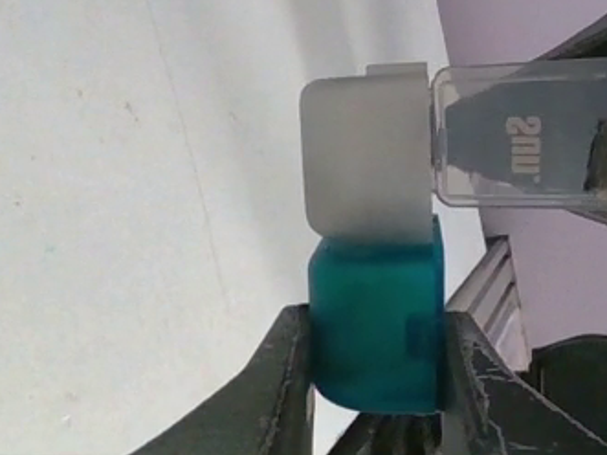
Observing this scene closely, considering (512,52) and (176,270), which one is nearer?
(176,270)

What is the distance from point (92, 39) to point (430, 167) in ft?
0.658

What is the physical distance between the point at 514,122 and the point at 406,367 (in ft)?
0.167

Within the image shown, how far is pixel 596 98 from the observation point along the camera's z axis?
0.464 feet

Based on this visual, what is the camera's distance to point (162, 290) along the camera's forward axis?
0.993 feet

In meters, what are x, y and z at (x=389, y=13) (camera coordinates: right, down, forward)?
(0.065, -0.157, 0.579)

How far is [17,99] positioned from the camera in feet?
0.832

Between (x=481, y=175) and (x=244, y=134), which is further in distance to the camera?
(x=244, y=134)

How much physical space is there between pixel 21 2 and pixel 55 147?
4.6 cm

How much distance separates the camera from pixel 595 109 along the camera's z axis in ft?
0.464

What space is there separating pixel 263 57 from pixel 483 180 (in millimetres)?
272

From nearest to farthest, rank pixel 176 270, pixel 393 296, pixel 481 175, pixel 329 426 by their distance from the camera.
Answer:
pixel 393 296
pixel 481 175
pixel 176 270
pixel 329 426

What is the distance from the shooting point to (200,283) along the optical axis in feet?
1.067

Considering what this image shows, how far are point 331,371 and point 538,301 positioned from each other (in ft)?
2.380

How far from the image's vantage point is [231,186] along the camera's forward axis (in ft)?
1.169

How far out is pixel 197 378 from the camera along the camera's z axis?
1.032 feet

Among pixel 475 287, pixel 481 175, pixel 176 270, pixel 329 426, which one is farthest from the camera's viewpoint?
pixel 475 287

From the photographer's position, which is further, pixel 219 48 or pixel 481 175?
pixel 219 48

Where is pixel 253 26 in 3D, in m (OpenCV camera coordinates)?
(-0.023, -0.099, 0.395)

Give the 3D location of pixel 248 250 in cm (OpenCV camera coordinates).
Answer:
(-2.3, 1.0, 36.1)

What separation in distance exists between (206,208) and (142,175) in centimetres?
4.1

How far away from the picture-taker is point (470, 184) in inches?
5.59

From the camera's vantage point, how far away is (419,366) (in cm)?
12.2
